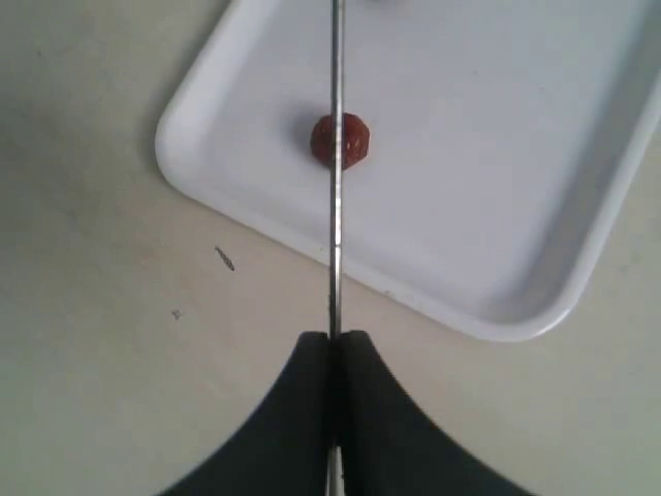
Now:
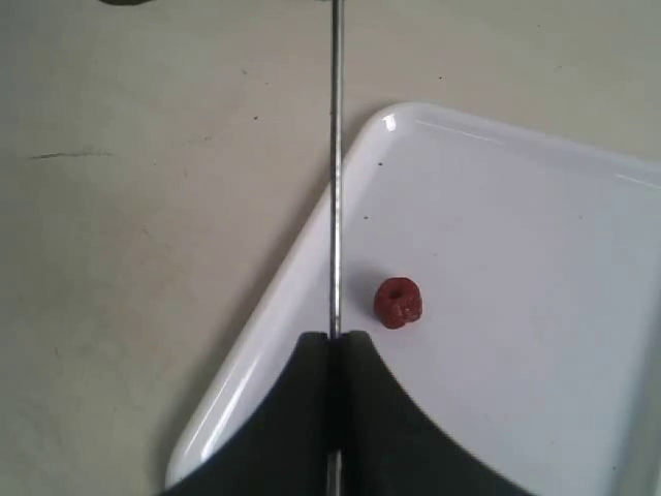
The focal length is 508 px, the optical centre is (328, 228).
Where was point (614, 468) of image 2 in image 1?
[602, 109]
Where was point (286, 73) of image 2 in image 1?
out of view
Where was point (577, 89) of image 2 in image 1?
out of view
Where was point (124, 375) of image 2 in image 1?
[107, 67]
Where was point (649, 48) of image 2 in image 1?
out of view
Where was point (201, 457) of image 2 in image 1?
[189, 127]
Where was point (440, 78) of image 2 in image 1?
out of view
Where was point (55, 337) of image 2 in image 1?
[35, 38]
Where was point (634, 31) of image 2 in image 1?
out of view
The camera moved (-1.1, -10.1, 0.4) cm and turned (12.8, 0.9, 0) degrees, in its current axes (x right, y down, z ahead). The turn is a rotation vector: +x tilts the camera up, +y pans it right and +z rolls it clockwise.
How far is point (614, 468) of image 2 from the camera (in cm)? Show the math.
Match in image 1: (602, 109)
Lens distortion: small
With the camera's turn undone = (602, 109) rotated by (-12.8, -0.9, 0) degrees = (585, 225)
Parallax in y = 225 − 468 = -243 px
Pixels from centre = 225 − 228 = -3 px
Depth = (focal length × move down − pixels from centre × move ahead) ÷ parallax = (508 × (-10.1) − (-3) × 0.4) ÷ (-243) = (-5130.8 − (-1.2)) ÷ (-243) = -5129.6 ÷ (-243) = 21.1 cm
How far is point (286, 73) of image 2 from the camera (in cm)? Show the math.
Match in image 1: out of view, so can't triangulate
Estimated depth ≈ 35.3 cm
